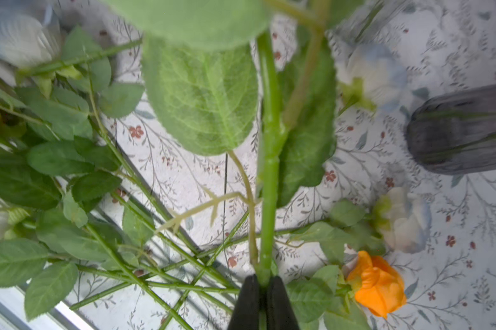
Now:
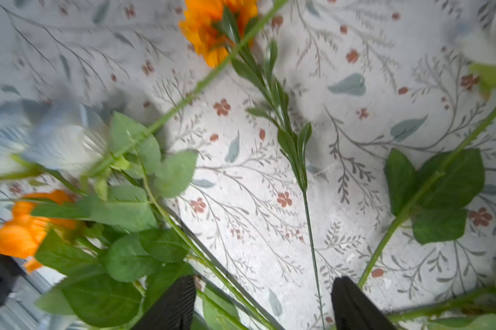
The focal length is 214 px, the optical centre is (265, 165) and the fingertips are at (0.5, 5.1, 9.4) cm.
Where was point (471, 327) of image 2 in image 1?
[312, 235]
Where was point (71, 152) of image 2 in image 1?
[23, 41]
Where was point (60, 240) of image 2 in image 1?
out of view
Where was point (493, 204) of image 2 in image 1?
[337, 169]
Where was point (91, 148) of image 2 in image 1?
[44, 46]
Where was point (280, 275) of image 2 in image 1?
[197, 198]
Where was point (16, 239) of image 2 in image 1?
out of view
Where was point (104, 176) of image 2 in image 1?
[48, 77]
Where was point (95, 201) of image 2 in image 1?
[35, 94]
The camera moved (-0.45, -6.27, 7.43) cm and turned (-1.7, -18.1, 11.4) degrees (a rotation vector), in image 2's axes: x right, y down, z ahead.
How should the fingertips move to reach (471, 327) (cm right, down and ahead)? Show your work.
Match in image 1: (312, 235)
Lens distortion: small
Without the rotation = (312, 235) rotated by (1.7, 18.1, -11.4) degrees = (405, 218)
Disparity in y = 218 - 327 = -109 px
Pixels from centre = 218 - 165 = 53 px
Depth = (focal length × move down - pixels from centre × move ahead) / disparity = (214 × (-6.27) - 53 × 7.43) / (-109) = (-1341.78 - 393.79) / (-109) = -1735.57 / (-109) = 15.9 cm
Right of the camera ≈ 15.4 cm
Down from the camera ≈ 11.3 cm
Offset = (right, down, depth) - fingertips = (15.4, 11.3, 15.9) - (0.5, 5.1, 9.4) = (14.9, 6.2, 6.5) cm
Would closing now pinch that exact spot? no
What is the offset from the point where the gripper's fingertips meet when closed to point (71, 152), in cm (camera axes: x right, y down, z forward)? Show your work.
Match in image 1: (23, 41)
Lens distortion: small, but non-square pixels can throw off triangulation
Depth by eye ≈ 18.4 cm
Right of the camera = (x - centre x) × depth / focal length = (71 - 265) × 18.4 / 214 = -16.7 cm
Down from the camera = (y - centre y) × depth / focal length = (152 - 165) × 18.4 / 214 = -1.1 cm
Offset = (right, down, depth) - fingertips = (-16.7, -1.1, 18.4) - (0.5, 5.1, 9.4) = (-17.2, -6.2, 9.0) cm
Would closing now pinch that exact spot? no
